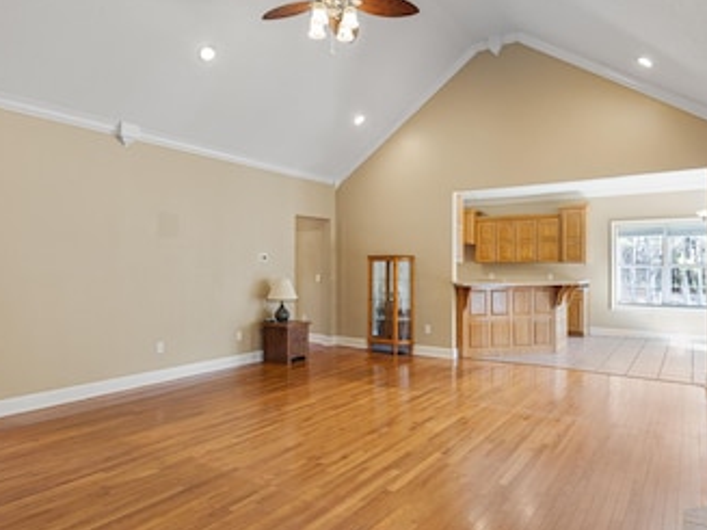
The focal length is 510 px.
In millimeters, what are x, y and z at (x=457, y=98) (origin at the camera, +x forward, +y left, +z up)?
(7178, -1490, 2312)

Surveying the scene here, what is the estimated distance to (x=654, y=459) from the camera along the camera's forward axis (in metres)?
3.31

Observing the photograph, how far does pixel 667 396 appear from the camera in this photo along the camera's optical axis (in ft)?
16.1

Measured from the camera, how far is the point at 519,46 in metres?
6.57

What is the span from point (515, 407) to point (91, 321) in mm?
4242

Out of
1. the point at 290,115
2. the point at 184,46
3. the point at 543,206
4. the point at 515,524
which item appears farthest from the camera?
the point at 543,206

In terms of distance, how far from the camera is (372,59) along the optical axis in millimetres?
6229

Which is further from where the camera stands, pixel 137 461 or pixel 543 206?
pixel 543 206

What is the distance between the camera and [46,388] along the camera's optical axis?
4970 mm

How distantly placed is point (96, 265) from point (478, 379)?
4.27m

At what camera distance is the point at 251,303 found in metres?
7.10

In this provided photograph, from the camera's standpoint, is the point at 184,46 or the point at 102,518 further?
the point at 184,46

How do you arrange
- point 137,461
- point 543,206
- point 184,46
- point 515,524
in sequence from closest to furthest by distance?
point 515,524 → point 137,461 → point 184,46 → point 543,206

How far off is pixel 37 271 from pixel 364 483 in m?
3.70

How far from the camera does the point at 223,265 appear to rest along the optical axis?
6726 mm

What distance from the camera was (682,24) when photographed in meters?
3.70

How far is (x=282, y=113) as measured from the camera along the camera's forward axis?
6.45m

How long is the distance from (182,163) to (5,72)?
1.95 meters

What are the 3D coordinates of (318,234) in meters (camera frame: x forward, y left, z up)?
(8.77, 0.53, 0.49)

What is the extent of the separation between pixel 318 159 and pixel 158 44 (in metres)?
3.18

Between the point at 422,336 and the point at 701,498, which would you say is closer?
the point at 701,498

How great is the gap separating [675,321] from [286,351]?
6.67 metres

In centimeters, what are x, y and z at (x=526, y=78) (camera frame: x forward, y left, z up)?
(656, -226, 238)
